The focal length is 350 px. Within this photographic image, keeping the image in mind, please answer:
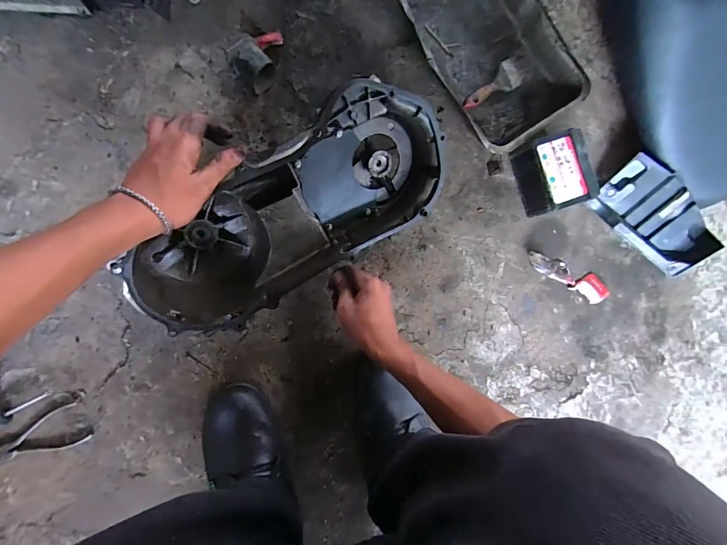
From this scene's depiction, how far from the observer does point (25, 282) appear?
0.223 meters

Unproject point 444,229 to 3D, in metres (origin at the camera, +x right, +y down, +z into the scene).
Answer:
(0.130, -0.068, 0.556)

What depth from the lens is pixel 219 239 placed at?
0.481m

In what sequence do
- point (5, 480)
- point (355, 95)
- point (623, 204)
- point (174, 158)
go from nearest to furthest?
point (174, 158) → point (355, 95) → point (5, 480) → point (623, 204)

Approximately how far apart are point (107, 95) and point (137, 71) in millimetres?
53

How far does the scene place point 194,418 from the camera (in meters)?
0.484

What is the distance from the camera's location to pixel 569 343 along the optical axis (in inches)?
23.04

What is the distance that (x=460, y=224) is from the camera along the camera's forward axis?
0.561 meters

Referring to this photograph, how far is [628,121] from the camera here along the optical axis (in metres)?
0.590

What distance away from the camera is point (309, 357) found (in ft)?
1.703

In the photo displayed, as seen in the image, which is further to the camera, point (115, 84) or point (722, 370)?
point (722, 370)

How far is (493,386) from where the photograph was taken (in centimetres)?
56.2

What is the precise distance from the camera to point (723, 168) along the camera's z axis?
1.968 ft

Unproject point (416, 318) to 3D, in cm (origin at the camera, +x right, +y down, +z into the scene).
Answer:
(8.4, 7.3, 54.8)

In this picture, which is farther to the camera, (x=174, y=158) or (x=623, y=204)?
(x=623, y=204)

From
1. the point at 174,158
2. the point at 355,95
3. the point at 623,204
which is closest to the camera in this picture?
the point at 174,158

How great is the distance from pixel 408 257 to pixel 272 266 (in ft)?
0.680

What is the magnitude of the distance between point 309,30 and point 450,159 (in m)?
0.290

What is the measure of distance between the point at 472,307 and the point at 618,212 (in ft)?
1.008

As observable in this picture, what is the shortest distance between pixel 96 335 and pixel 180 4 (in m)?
0.473

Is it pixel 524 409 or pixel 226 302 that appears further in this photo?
pixel 524 409

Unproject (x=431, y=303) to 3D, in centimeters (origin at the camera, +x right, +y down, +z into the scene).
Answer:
(10.8, 4.8, 55.4)

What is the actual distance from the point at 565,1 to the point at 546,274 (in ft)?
1.533
